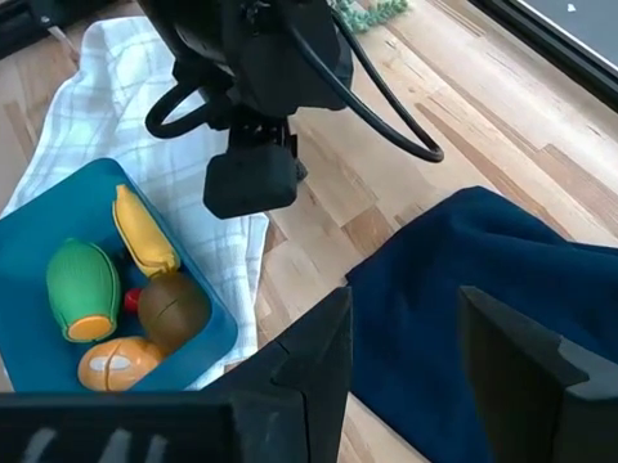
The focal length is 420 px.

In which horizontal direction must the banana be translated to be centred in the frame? right
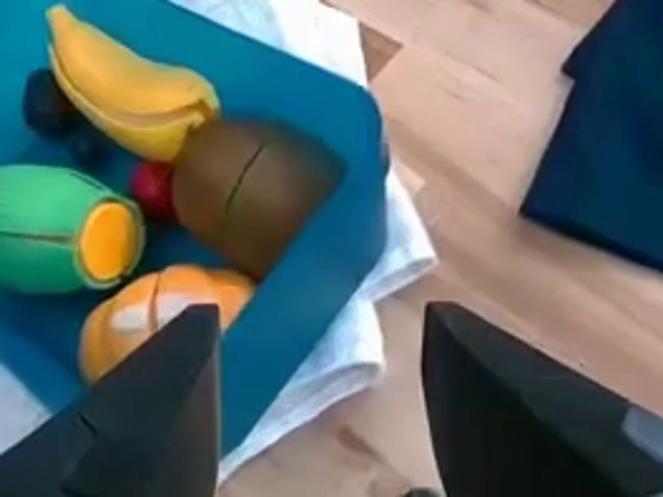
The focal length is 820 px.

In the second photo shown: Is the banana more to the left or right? left
